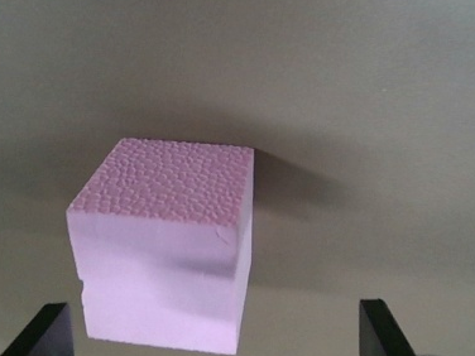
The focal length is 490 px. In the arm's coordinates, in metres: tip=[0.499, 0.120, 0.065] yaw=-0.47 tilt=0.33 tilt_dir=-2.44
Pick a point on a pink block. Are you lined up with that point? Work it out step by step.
Pink block: pixel (161, 221)
Going straight down, the gripper lands at: (220, 292)
Offset right in the picture ≈ -0.020 m
Offset up in the picture ≈ 0.028 m
Picture right, in the arm's axes = (cos(yaw), sin(yaw)) = (cos(-0.47), sin(-0.47)) = (0.892, -0.453)
Picture up, in the arm's axes = (-sin(yaw), cos(yaw)) = (0.453, 0.892)
Move = offset right · picture right + offset up · picture up = -0.020 · (0.892, -0.453) + 0.028 · (0.453, 0.892) = (-0.005, 0.034) m
Target = tip + move = (0.499, 0.120) + (-0.005, 0.034) = (0.494, 0.154) m
Length of the move = √((-0.005)² + 0.034²) = 0.034 m
Lined up (within 0.02 m)? 0.034 ≥ 0.02, so no
